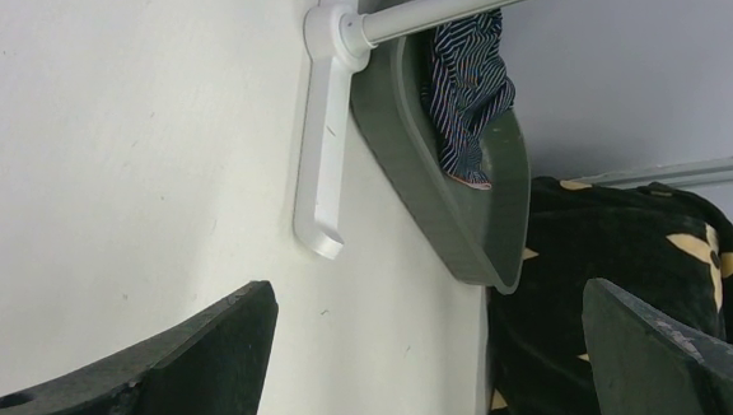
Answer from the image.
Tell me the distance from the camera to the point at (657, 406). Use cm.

9.4 cm

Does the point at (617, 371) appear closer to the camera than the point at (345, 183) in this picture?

yes

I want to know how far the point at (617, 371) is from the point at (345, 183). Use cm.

37.2 cm

